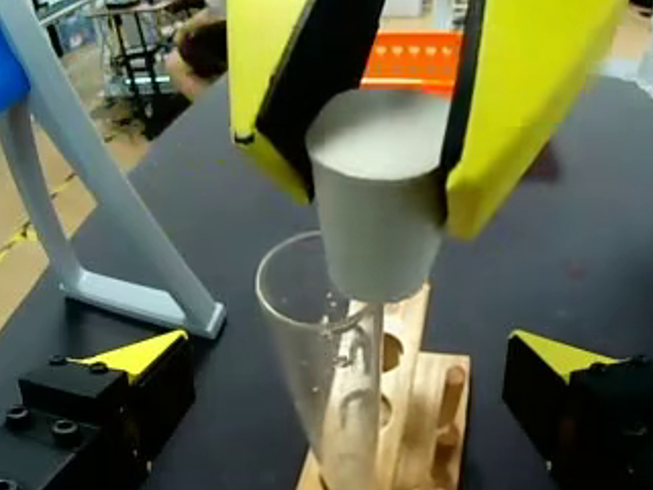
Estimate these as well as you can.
Along the camera's viewing axis, the point at 570,323 is 27.6 centimetres out.
The point at 592,113 and the point at 623,221 sit about 21.4 centimetres from each other.
Looking through the camera, the point at 229,178 is about 44.9 centimetres away.
As the crow flies, the point at 643,137 to the point at 229,178 is 50.0 centimetres.
The point at 198,442 sits 25.2 centimetres from the camera.
The distance of the point at 198,442 from the point at 570,323 is about 26.6 centimetres.
From the viewpoint of this photo, the point at 643,137 is 42.0 centimetres away.
